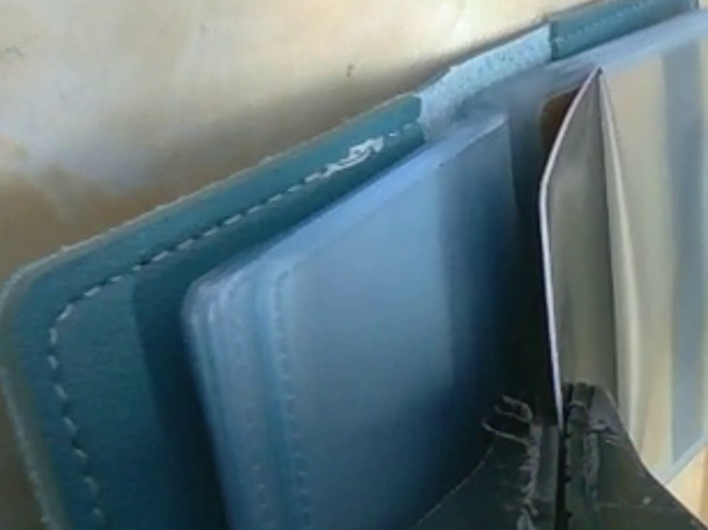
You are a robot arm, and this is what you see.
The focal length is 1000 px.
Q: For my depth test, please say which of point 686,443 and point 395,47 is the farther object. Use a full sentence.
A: Of point 686,443 and point 395,47, the camera is farther from point 686,443.
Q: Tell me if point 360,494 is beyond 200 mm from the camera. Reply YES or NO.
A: NO
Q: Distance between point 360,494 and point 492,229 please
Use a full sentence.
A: The distance of point 360,494 from point 492,229 is about 41 mm.
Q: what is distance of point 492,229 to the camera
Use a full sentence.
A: Seen from the camera, point 492,229 lies at a depth of 137 mm.
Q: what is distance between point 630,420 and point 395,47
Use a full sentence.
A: The distance separating point 630,420 and point 395,47 is roughly 85 mm.
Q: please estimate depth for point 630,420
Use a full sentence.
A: From the lens, point 630,420 is about 175 mm away.
